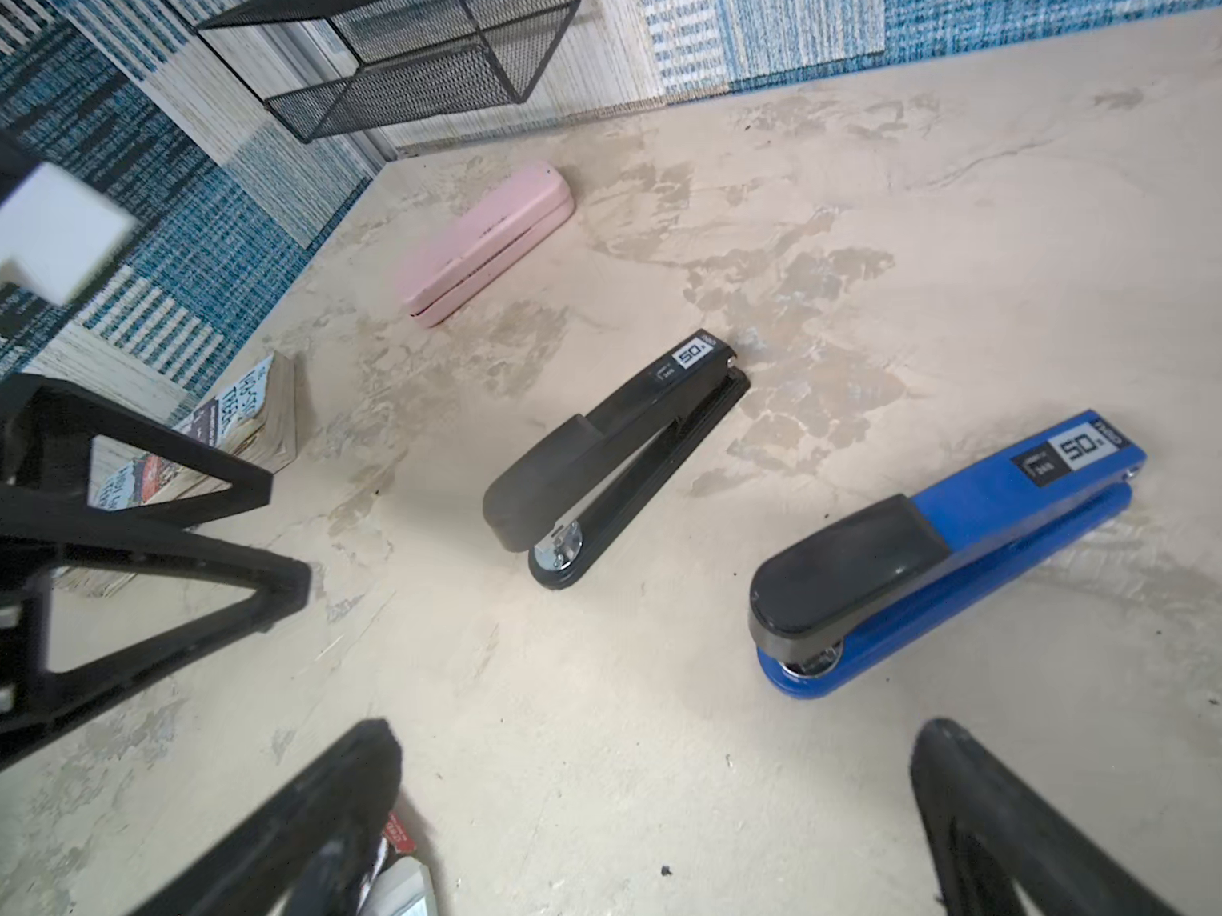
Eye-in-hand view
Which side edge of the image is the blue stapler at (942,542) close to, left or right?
Right
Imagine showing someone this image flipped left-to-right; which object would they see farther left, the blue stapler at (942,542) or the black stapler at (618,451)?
The blue stapler
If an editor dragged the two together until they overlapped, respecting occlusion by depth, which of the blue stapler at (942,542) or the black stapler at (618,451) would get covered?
The black stapler
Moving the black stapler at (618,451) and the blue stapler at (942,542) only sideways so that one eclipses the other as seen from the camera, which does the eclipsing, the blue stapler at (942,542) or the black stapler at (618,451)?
The blue stapler
